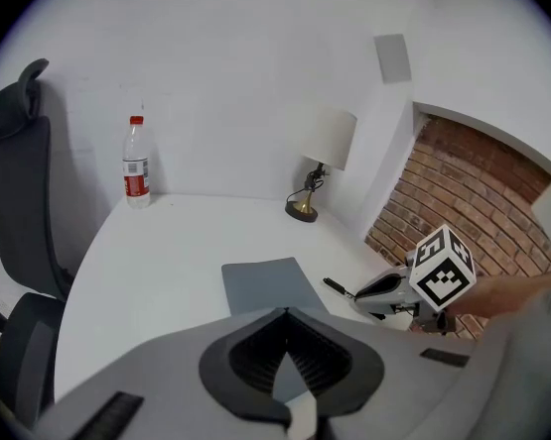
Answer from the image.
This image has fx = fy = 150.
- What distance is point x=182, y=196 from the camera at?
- approx. 45.5 cm
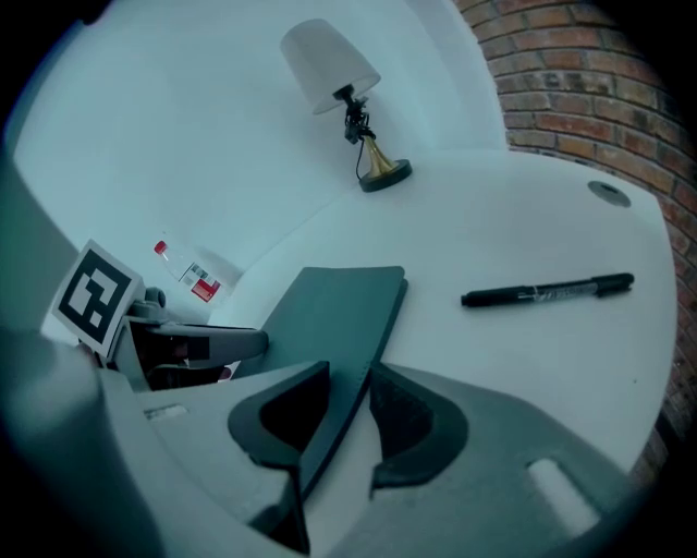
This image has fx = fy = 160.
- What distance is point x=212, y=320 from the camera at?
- approx. 35.7 cm
